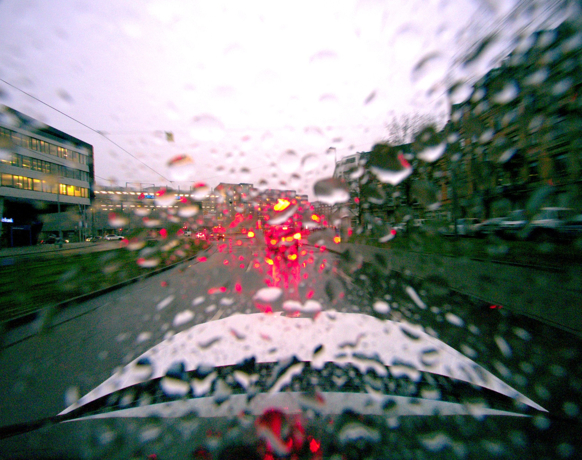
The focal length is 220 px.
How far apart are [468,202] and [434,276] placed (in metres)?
35.0

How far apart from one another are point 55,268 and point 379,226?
26977 mm

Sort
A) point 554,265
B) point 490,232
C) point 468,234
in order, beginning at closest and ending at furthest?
1. point 554,265
2. point 490,232
3. point 468,234

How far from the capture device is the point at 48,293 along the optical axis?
17.1 ft

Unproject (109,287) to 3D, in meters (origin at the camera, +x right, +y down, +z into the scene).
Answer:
(-4.98, 1.56, 5.85)

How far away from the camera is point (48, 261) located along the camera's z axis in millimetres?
13077

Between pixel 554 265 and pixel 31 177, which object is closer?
pixel 554 265

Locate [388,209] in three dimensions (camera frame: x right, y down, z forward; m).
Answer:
(20.50, -4.10, 47.86)

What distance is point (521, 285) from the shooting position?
469cm

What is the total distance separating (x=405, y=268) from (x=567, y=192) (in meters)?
25.6

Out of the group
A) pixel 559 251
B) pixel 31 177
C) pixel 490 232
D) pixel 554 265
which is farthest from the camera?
pixel 31 177

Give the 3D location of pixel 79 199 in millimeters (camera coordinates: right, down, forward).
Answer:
(-46326, -6152, 46718)

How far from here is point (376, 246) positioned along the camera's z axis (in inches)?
559

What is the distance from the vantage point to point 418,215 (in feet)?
152

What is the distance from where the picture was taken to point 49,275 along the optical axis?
7.93 m

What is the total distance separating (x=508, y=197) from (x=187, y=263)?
3455cm

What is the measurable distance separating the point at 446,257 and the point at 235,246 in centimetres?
6445

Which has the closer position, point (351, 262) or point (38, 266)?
point (351, 262)

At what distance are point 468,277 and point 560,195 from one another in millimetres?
26319

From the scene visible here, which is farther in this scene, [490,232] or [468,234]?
[468,234]

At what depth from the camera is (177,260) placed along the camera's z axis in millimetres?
10888

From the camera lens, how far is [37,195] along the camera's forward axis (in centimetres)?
3932

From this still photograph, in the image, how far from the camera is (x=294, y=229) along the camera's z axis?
44.3 feet
